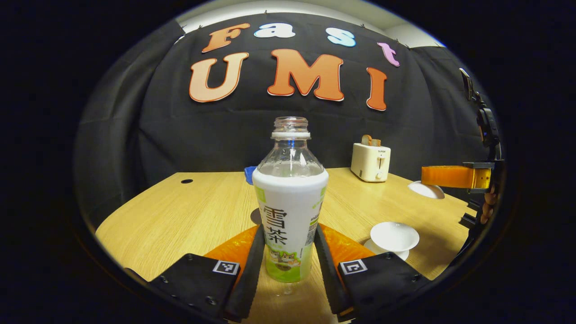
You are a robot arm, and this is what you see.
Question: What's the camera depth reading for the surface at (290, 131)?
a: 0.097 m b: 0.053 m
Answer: a

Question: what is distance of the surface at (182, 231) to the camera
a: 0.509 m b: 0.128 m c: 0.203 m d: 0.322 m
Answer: c

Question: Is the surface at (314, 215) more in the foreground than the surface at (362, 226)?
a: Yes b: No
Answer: a

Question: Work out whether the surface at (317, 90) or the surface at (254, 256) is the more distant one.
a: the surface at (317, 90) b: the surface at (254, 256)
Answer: a

